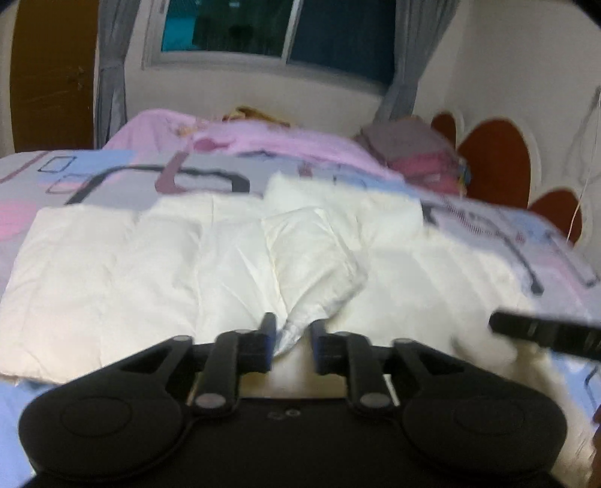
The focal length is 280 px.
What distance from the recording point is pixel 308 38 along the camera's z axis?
1377mm

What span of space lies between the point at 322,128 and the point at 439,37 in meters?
1.150

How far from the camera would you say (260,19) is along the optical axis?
125.8cm

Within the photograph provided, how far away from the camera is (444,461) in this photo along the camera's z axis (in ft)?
0.118

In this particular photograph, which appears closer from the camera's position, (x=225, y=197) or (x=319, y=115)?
(x=225, y=197)

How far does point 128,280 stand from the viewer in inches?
7.27

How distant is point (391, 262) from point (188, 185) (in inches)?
11.52

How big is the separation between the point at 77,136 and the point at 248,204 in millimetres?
1869

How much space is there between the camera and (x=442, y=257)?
1.018 ft

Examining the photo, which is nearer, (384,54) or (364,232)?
(364,232)

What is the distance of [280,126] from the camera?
76.3cm

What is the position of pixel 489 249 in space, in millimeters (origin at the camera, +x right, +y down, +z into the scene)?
(369, -10, 434)

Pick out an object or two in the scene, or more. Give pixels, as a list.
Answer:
- large white puffy quilted jacket [210, 255]

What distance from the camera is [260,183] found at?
42.7 centimetres

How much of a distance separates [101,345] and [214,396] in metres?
0.137

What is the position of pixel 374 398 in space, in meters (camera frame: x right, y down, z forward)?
(0.020, 0.035, 0.060)

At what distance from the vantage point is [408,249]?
0.313m

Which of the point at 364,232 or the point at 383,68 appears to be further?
the point at 383,68
